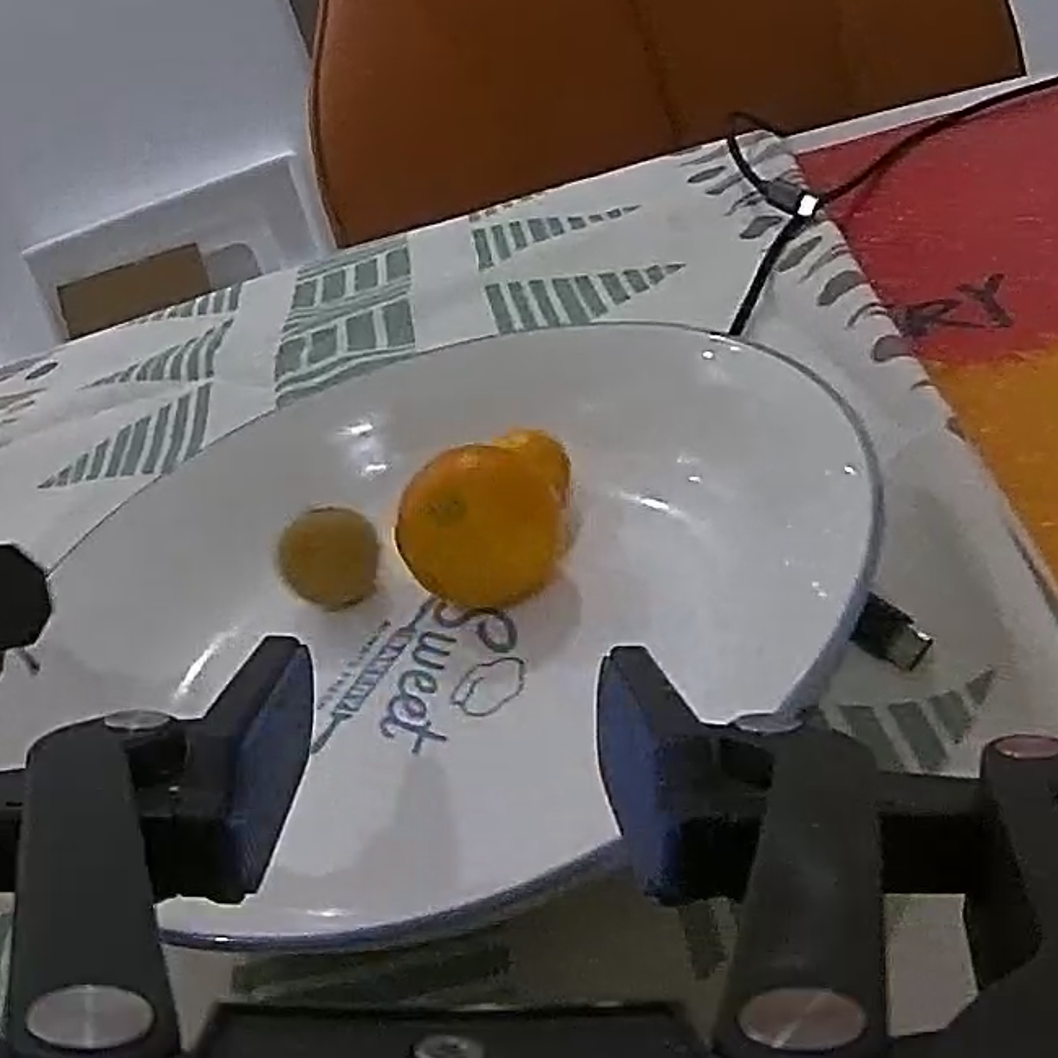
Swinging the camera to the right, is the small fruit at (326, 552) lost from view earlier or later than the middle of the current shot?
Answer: earlier
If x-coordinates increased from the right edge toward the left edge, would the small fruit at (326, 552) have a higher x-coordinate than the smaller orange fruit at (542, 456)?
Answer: yes
